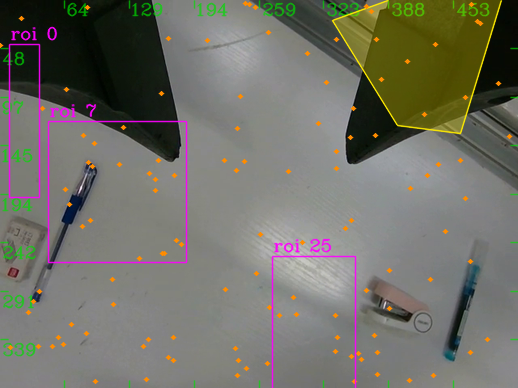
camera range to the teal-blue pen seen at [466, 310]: 0.357 m
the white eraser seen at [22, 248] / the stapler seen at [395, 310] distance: 0.383 m
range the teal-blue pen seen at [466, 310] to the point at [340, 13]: 0.367 m
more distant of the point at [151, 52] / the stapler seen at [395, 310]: the stapler seen at [395, 310]
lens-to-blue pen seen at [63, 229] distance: 0.319 m
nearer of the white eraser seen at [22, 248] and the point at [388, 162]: the white eraser seen at [22, 248]
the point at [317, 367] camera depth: 0.346 m
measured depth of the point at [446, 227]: 0.364 m
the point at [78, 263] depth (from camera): 0.322 m
